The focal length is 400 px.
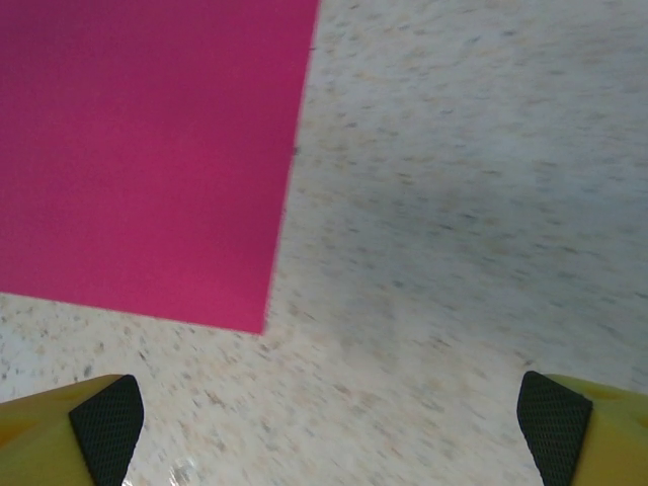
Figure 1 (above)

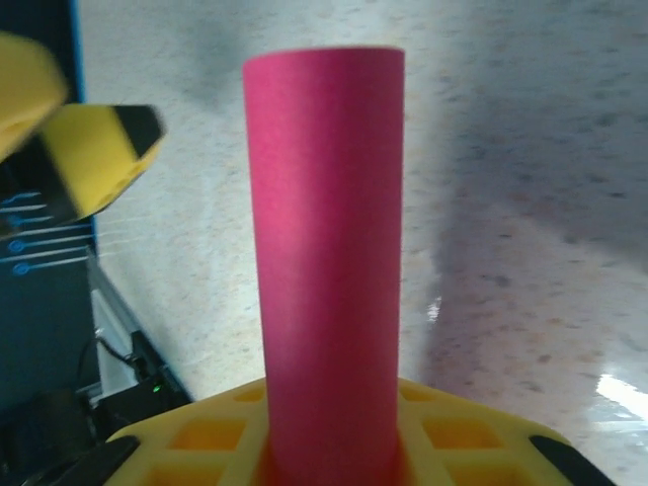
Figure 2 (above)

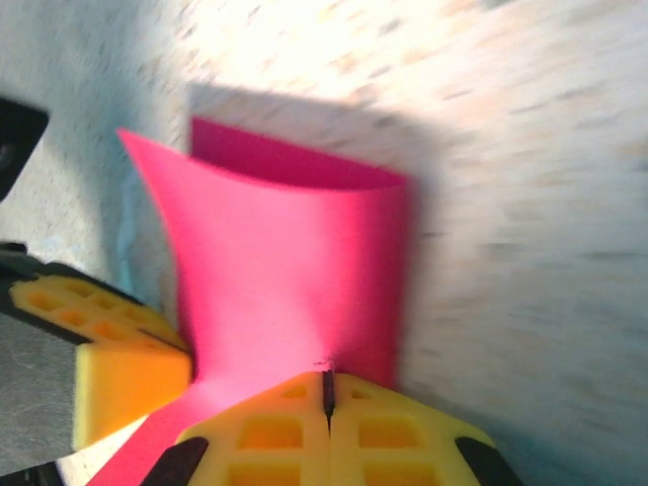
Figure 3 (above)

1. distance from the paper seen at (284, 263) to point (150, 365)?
0.068 m.
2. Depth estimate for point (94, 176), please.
0.201 m.
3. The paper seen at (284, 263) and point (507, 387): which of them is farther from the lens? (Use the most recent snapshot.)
The paper seen at (284, 263).
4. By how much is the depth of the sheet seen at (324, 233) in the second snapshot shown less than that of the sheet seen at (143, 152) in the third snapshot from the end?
0.149 m.
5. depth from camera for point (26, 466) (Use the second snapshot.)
0.310 m.
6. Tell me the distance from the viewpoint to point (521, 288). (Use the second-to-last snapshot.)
0.135 m.
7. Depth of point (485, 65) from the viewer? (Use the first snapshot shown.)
0.192 m.
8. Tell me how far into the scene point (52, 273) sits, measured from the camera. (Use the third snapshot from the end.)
0.191 m.
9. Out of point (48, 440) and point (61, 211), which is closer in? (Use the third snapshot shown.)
Point (48, 440).
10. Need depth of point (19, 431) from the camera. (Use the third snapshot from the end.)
0.069 m.
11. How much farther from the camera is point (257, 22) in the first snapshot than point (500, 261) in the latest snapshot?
0.141 m.
